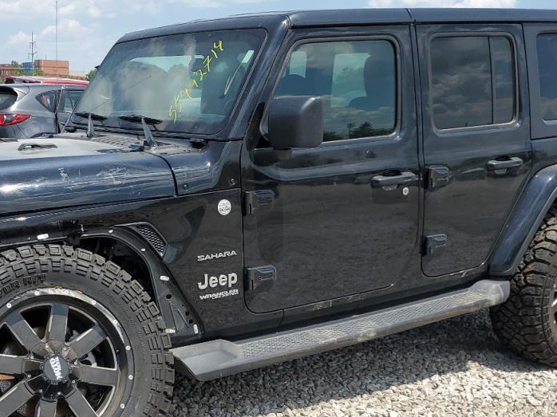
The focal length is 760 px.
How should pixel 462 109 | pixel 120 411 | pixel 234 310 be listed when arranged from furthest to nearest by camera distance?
pixel 462 109
pixel 234 310
pixel 120 411

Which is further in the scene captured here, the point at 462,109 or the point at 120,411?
the point at 462,109

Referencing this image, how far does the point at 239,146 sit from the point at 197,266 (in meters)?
0.58

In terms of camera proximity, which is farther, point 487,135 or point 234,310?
point 487,135

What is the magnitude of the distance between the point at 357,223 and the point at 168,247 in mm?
1065

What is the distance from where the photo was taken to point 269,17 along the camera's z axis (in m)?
3.82

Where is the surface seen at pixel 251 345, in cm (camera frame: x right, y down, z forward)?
(-13, 65, 358)

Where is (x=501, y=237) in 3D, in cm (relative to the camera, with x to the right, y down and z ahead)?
(130, 18, 462)

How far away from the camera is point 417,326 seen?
420cm

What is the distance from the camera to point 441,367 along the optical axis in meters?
4.77

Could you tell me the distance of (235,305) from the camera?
3.57 metres

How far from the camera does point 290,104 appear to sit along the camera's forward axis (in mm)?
3398

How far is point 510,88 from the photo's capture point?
182 inches

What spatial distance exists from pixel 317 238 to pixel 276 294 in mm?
348

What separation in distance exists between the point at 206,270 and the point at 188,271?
0.09 m

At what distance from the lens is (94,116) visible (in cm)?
427

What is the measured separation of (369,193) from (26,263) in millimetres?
1799

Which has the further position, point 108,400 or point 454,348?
point 454,348

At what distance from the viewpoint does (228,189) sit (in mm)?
3470

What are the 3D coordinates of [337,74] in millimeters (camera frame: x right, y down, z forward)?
(292, -669, 3933)

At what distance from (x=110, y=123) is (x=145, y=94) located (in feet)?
0.84

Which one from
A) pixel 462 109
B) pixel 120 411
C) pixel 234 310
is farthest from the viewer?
pixel 462 109

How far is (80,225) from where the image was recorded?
3134mm
